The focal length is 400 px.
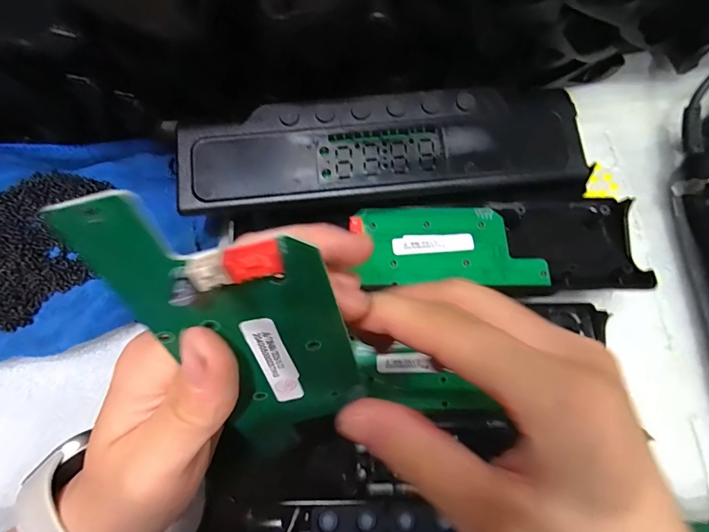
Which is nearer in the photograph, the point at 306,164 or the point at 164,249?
the point at 164,249

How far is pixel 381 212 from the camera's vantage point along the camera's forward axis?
0.25 meters

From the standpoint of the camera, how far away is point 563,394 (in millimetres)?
103

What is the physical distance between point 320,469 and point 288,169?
17.6cm

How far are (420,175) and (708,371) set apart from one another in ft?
0.70

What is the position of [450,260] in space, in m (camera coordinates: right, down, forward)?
(0.058, -0.004, 0.240)

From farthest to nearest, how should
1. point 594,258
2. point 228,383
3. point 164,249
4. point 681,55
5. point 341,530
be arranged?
point 681,55 > point 594,258 > point 341,530 > point 228,383 > point 164,249

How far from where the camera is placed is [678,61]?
11.98 inches

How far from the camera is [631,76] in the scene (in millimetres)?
324

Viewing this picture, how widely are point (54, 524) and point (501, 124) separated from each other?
0.29 m

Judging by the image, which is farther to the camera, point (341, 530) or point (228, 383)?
point (341, 530)

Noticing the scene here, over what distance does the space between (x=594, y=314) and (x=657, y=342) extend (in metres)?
0.05

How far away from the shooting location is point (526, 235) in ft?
0.85

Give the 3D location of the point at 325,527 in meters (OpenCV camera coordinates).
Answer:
(-0.017, 0.146, 0.222)

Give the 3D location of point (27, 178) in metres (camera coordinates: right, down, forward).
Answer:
(-0.246, -0.066, 0.297)

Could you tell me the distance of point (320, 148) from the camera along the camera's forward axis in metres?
0.24

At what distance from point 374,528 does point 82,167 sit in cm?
31.5

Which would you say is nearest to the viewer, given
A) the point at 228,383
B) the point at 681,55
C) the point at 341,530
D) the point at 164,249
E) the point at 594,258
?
the point at 164,249

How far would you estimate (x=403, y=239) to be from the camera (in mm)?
245

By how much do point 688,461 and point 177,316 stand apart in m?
0.30

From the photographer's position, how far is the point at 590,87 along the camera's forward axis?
319 millimetres

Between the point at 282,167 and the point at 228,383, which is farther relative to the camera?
the point at 282,167

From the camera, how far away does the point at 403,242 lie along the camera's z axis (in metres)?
0.24
